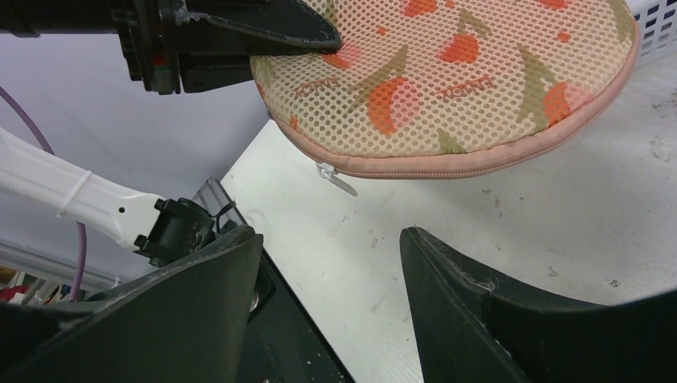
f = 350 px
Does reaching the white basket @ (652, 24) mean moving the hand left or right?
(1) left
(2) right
2
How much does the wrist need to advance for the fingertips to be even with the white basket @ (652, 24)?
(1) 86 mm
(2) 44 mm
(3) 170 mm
3
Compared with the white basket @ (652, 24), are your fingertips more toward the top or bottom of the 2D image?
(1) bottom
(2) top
1
